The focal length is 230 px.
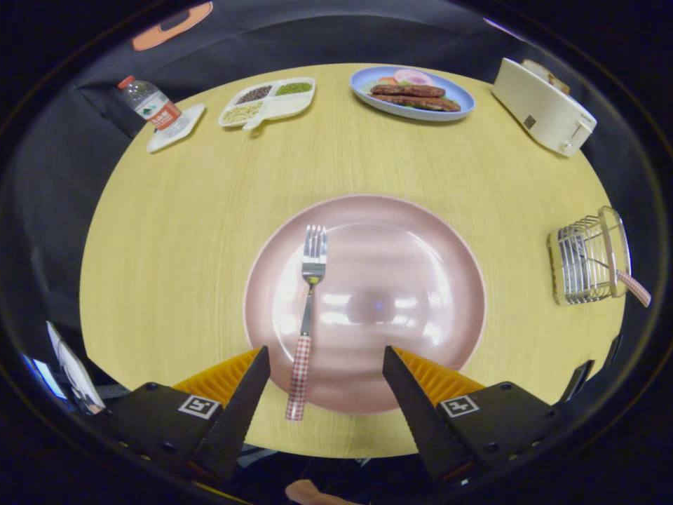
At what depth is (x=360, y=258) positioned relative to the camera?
0.646 feet

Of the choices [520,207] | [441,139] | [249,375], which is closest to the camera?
[249,375]

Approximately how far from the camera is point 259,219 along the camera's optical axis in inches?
8.92

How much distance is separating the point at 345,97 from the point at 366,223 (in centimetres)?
26.8

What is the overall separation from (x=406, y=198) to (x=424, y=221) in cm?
4.7

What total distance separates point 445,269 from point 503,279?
7.5 centimetres

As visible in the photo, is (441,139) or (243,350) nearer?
(243,350)

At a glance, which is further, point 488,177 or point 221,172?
point 221,172

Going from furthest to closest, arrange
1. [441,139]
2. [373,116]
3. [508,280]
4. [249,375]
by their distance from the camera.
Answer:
1. [373,116]
2. [441,139]
3. [508,280]
4. [249,375]

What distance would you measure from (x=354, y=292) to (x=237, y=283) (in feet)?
0.380

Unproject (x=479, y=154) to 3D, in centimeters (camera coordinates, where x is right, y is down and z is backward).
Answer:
(19.2, -15.1, -22.9)

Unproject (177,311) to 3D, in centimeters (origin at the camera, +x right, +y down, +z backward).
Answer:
(-18.5, 7.7, -20.6)

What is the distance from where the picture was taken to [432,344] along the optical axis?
16.6 cm

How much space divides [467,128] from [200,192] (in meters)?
0.398

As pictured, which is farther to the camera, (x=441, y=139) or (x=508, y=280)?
(x=441, y=139)

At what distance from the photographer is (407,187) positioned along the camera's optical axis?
0.222 metres

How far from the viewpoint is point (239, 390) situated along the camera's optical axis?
0.265 feet

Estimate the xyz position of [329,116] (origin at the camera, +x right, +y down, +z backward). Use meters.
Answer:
(-0.008, -0.223, -0.267)

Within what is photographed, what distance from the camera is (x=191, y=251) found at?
0.225m

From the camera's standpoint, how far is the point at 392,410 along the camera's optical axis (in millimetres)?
136

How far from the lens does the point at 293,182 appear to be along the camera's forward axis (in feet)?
0.775

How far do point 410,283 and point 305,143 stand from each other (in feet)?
0.741

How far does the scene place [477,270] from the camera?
0.529 ft
